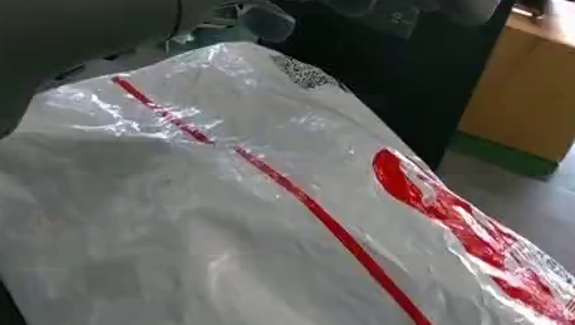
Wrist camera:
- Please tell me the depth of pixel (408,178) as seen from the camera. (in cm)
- 19.5 cm
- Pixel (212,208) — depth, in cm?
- 19.1 cm
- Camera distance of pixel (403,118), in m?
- 0.377 m
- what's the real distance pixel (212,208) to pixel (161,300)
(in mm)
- 33 mm
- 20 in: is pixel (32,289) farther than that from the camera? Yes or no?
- no
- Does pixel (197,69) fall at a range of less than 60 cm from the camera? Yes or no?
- yes
